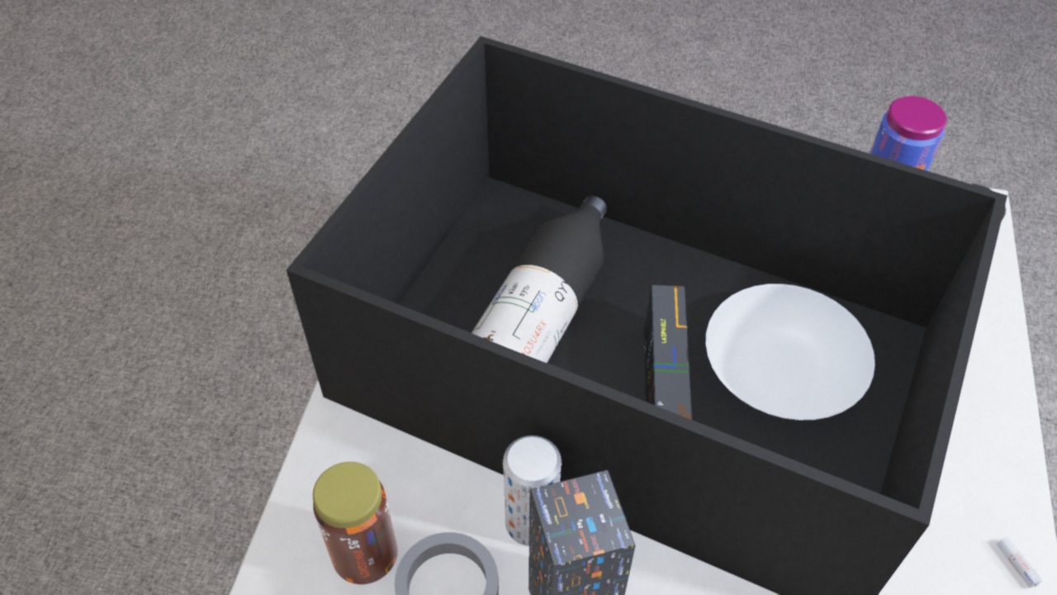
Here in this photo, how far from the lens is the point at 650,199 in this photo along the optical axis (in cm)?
120.3

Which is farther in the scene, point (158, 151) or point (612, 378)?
point (158, 151)

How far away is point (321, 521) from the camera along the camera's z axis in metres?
0.869

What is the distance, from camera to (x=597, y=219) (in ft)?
3.889

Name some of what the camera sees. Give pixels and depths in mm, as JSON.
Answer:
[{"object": "bowl", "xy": [789, 352], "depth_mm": 1126}, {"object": "can", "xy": [523, 474], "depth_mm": 883}]

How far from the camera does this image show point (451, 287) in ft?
3.900

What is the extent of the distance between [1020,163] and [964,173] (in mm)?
145

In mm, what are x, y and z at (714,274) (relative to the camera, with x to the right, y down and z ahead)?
(230, -28, 1203)

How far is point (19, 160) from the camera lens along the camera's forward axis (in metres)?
2.280

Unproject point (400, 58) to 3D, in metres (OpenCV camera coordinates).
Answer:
(-0.330, -0.619, 2.526)

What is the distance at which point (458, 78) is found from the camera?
110.6 cm

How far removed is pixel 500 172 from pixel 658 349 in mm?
384

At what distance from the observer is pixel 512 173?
1.281 metres

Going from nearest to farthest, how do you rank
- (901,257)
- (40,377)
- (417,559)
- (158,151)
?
(417,559)
(901,257)
(40,377)
(158,151)

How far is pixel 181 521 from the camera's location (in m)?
1.714

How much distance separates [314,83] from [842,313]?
1.710 metres

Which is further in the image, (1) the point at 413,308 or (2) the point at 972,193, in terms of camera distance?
(1) the point at 413,308

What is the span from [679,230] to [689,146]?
0.139 m
